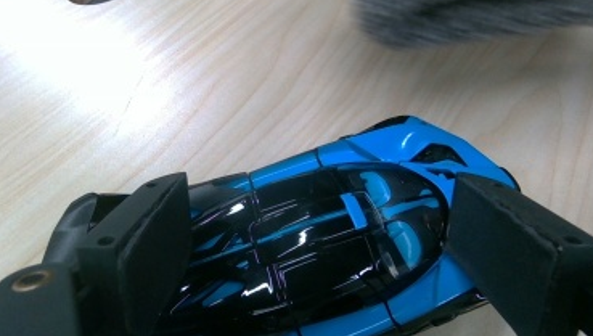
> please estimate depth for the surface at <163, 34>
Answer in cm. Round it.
It's 20 cm away.
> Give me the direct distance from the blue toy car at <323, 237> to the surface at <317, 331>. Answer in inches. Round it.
Estimated: 1 in.
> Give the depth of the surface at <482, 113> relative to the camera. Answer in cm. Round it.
Estimated at 16 cm.
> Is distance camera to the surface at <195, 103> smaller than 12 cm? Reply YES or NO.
NO.
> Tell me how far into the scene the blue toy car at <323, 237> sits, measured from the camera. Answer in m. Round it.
The blue toy car at <323, 237> sits about 0.10 m away.
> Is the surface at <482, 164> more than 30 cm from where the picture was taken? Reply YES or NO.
NO.
